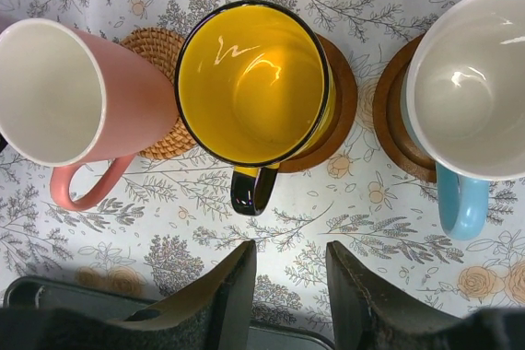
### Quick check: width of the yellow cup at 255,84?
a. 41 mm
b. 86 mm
b

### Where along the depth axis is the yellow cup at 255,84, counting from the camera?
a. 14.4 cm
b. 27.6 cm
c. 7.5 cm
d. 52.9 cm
b

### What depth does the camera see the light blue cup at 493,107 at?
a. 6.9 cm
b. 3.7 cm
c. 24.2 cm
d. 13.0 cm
c

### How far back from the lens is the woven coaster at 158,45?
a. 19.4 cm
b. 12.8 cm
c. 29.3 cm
c

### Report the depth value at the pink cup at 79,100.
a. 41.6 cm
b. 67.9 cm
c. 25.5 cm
c

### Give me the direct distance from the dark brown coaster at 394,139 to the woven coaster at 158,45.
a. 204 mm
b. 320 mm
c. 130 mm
a

